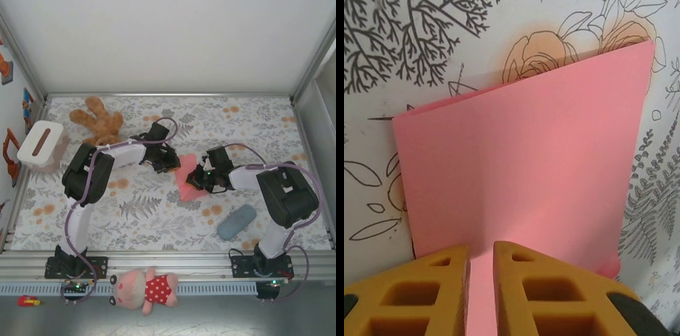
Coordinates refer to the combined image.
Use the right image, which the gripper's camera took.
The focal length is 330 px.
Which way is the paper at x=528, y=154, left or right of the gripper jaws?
right
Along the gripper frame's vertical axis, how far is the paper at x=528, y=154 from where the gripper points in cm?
2.8 up
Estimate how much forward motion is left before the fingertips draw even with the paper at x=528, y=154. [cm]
1.2
